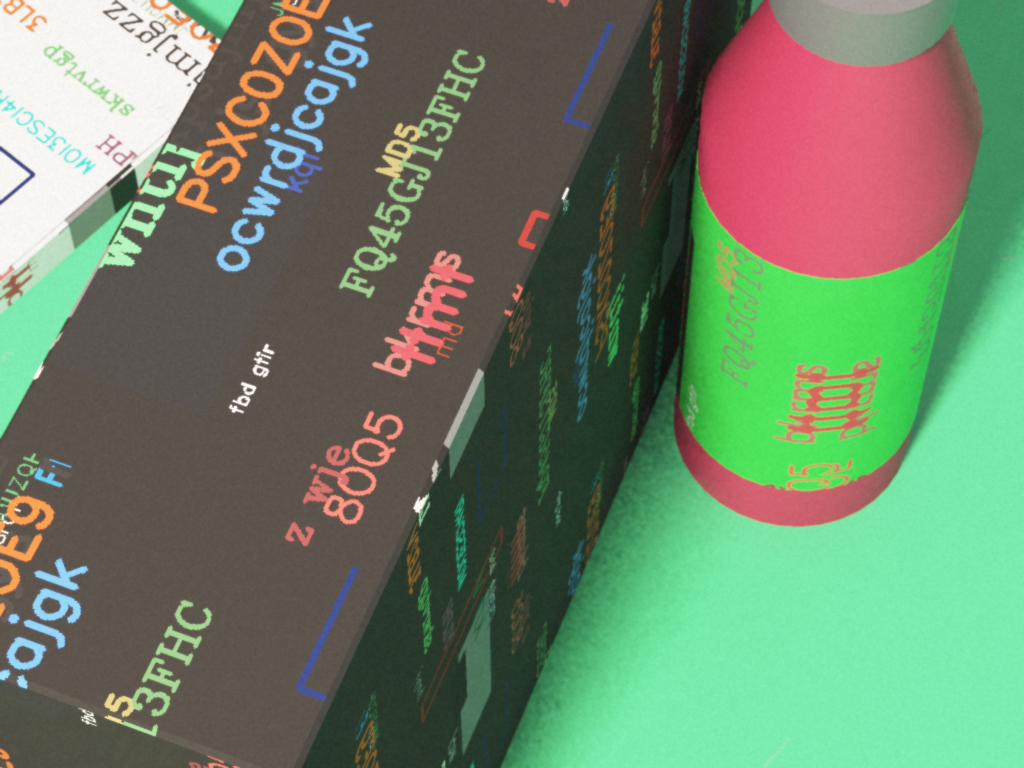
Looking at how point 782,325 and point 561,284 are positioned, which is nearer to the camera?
point 561,284

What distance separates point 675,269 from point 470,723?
0.342 ft

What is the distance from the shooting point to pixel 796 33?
0.440 meters

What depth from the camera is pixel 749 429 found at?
0.526m

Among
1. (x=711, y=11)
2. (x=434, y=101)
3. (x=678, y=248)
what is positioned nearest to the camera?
(x=434, y=101)

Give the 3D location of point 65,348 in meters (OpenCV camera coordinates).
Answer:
(-0.063, -0.005, 0.398)

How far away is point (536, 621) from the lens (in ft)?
1.680

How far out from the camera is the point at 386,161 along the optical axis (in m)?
0.414

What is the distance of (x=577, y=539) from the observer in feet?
1.730

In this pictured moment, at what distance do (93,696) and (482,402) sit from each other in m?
0.071

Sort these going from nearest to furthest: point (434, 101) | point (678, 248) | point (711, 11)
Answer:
point (434, 101) < point (711, 11) < point (678, 248)

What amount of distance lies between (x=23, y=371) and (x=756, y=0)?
0.179 m

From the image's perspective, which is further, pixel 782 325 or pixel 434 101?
pixel 782 325

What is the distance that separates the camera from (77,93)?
1.949 feet

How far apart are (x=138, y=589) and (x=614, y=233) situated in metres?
0.118

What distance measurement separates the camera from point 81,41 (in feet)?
1.971

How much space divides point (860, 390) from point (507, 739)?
9.2cm

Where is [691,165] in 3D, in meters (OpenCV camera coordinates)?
(0.033, -0.040, 0.514)

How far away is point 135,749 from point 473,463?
0.067 m

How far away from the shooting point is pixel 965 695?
535 mm

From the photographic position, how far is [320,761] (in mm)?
376

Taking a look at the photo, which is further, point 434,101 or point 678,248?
point 678,248

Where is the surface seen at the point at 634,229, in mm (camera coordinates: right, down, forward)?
(21, -26, 478)
